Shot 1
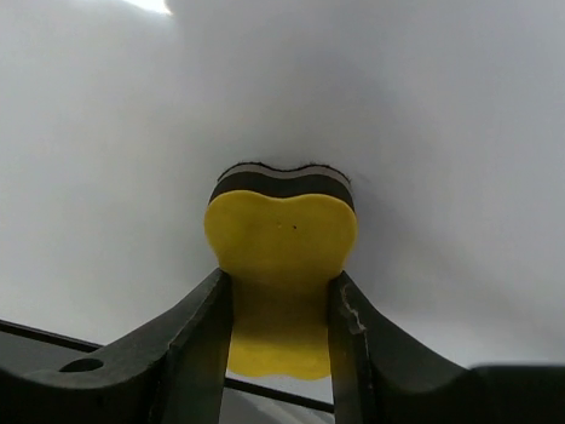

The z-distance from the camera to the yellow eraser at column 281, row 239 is 5.1 inches.
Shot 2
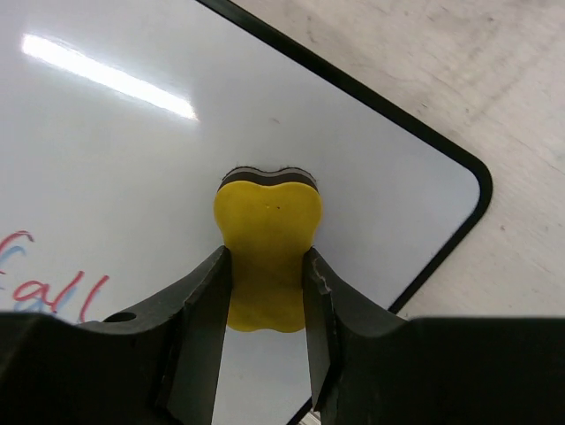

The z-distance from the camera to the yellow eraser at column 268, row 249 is 5.4 inches.
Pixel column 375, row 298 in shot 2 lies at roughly 7.1 inches from the camera.
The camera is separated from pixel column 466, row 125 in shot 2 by 5.9 inches.
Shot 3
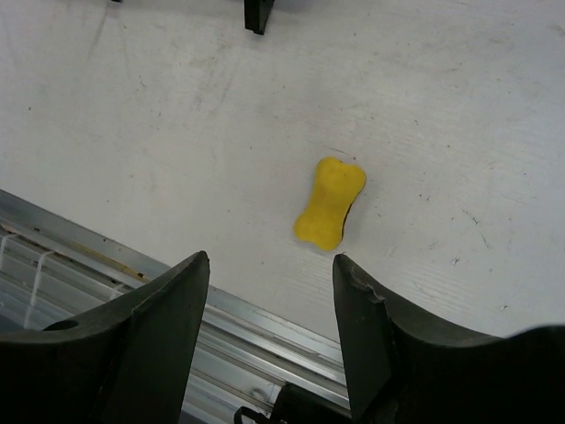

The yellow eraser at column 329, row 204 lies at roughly 11.4 inches from the camera.
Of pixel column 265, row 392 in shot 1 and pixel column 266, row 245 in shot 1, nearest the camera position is pixel column 266, row 245 in shot 1.
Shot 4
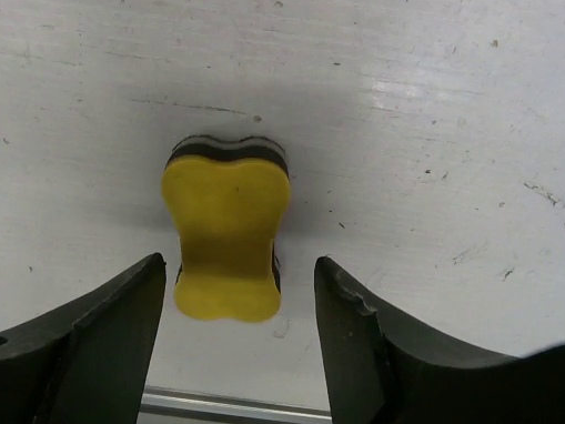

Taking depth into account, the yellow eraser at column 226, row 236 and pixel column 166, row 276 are 2.0 inches apart.
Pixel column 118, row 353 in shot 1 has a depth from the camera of 3.3 inches.
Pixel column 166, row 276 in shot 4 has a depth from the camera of 7.2 inches.
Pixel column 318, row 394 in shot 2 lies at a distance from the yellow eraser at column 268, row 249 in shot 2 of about 2.3 inches.
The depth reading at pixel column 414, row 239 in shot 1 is 6.9 inches.
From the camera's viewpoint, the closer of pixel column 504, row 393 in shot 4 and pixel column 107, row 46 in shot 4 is pixel column 504, row 393 in shot 4.
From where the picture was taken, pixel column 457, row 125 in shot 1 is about 6.0 inches away.
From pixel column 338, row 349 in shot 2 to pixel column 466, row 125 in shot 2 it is 5.0 inches.
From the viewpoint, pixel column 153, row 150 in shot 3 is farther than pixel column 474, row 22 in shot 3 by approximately 3.0 inches.
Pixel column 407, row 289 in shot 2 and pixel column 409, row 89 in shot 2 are 3.8 inches apart.
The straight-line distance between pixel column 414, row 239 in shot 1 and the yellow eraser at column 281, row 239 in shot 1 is 2.7 inches.
